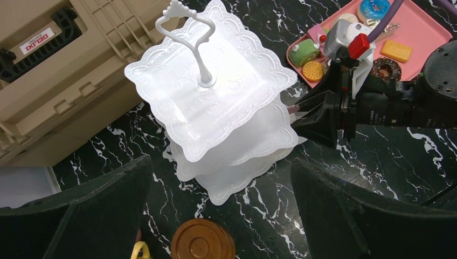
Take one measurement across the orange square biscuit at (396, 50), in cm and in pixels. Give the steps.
Real size ≈ 5.6 cm
Opposite edges: (383, 46), (409, 55)
Size in the image = sqrt((409 - 383)^2 + (55 - 46)^2) = 28 px
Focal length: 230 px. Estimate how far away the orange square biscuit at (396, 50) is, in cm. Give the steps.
Depth = focal length * real size / size in the image = 230 * 5.6 / 28 = 46.0 cm
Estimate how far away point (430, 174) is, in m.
0.455
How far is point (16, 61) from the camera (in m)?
0.373
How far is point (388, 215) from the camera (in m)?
0.061
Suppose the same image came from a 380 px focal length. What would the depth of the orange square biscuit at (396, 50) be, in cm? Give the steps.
Depth = focal length * real size / size in the image = 380 * 5.6 / 28 = 76.0 cm
